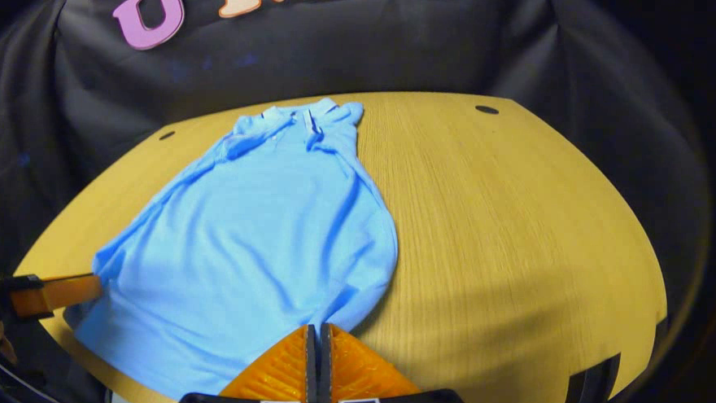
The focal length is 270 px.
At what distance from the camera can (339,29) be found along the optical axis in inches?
19.95

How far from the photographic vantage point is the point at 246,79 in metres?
0.59

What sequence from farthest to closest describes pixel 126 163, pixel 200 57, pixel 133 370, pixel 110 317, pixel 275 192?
pixel 200 57 → pixel 126 163 → pixel 275 192 → pixel 110 317 → pixel 133 370

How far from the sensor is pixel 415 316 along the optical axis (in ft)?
0.56

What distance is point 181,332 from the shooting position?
146mm

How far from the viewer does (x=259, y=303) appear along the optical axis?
176mm

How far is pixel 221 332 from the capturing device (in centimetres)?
15.3

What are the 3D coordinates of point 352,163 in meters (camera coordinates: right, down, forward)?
(-0.006, -0.053, 0.315)

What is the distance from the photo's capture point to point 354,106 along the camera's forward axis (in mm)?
499

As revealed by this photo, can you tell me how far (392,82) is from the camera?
616 millimetres

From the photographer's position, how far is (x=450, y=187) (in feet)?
0.95

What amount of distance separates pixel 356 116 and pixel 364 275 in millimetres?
372

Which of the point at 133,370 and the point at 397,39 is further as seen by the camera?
the point at 397,39

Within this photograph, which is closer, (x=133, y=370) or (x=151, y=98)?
(x=133, y=370)

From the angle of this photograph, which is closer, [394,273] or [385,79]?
[394,273]

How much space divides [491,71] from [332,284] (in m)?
0.75

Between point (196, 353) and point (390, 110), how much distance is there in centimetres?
55.4

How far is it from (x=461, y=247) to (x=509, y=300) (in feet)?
0.23

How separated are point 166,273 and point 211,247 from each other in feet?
0.19

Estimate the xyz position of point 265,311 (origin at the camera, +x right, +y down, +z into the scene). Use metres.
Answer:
(-0.067, 0.094, 0.170)

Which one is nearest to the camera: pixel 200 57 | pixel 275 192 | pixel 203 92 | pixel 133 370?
pixel 133 370

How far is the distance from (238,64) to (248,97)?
0.12 metres

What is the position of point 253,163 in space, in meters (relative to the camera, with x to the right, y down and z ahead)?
(-0.147, -0.064, 0.347)
